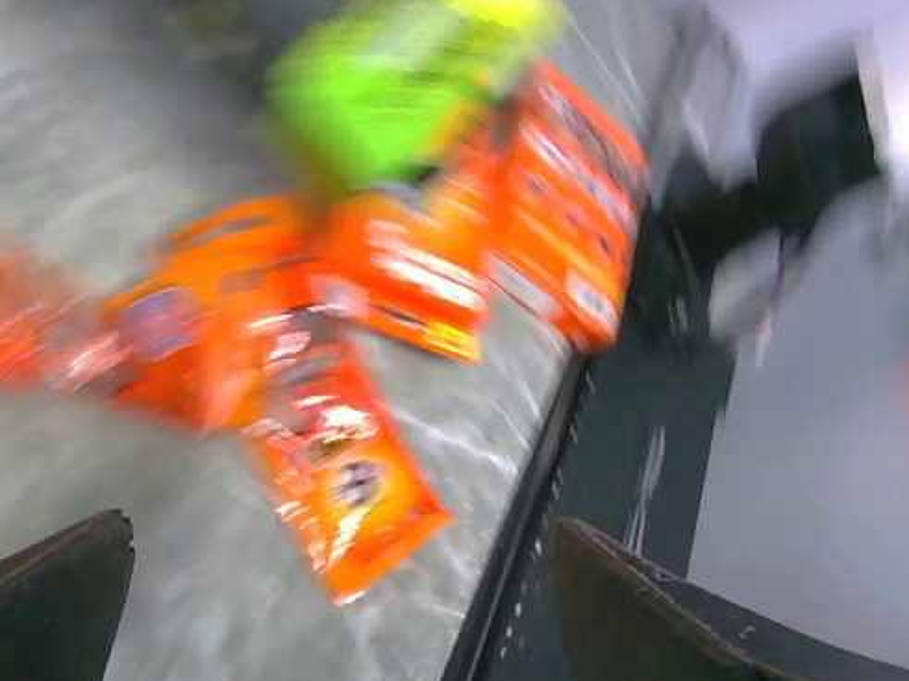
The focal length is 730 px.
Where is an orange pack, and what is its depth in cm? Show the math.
Location: (352, 495)
Endpoints: (261, 333), (393, 565)
Apparent size = √((393 - 261)² + (565 - 333)²) = 267 px
Physical size ≈ 12.1 cm
Depth = focal length × physical size / apparent size = 730 × 12.1 / 267 = 33.1 cm
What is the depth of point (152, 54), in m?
0.36
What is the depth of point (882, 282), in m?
0.73
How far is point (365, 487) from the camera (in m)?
0.34
